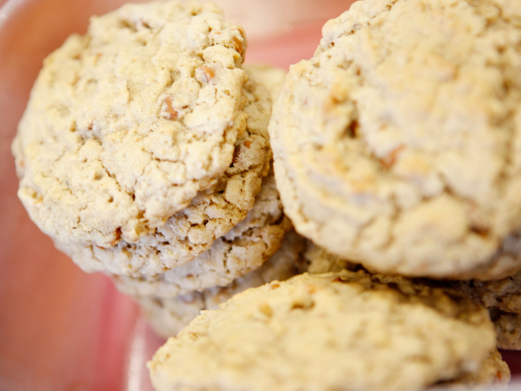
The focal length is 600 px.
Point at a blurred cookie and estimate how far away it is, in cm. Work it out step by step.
Position in the image: (200, 209)
Opposite edges: (114, 273), (270, 112)
Span in the image = √((270 - 114)² + (273 - 112)²) = 224 px
Physical span ≈ 6.3 cm
Distance from the camera = focal length × physical span / span in the image = 600 × 6.3 / 224 = 16.9 cm
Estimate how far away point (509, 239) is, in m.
0.131
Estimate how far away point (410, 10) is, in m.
0.147
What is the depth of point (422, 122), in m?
0.131
